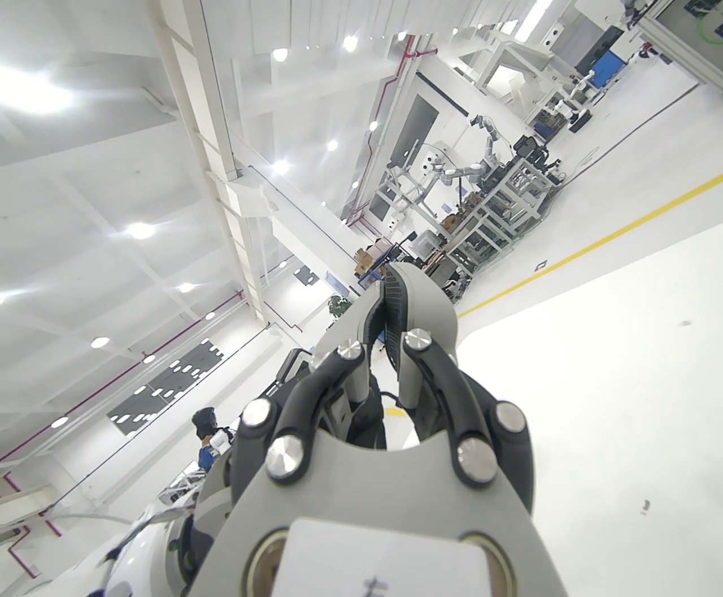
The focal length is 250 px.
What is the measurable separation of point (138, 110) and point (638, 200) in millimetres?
8516

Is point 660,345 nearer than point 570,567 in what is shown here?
No

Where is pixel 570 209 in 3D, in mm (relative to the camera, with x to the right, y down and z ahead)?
(2261, -846, 3038)

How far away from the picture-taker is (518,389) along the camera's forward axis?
425mm

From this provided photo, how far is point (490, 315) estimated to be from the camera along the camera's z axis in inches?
104.00

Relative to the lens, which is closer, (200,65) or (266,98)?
(200,65)

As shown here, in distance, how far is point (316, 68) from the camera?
23.108 ft

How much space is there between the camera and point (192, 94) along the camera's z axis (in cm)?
492.2

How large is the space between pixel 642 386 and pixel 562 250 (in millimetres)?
2602

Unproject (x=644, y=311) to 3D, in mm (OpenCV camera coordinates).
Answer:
(356, 43, 343)

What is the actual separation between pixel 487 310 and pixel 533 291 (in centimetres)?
60.4

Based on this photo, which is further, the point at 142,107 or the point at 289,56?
the point at 289,56

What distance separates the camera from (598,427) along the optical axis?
28.3 cm

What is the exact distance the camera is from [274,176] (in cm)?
676.8

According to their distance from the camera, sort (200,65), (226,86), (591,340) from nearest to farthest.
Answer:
1. (591,340)
2. (200,65)
3. (226,86)

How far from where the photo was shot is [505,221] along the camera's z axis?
3.952 meters

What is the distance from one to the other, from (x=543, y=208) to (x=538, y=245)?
1269mm

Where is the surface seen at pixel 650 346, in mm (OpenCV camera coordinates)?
(320, 80, 301)

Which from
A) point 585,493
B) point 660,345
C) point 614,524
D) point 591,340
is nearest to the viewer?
point 614,524

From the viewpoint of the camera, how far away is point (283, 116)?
7.267 m

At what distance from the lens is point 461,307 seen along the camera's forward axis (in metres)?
3.715

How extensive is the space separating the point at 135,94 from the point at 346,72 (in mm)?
5122

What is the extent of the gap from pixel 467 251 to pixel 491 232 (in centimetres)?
53.5
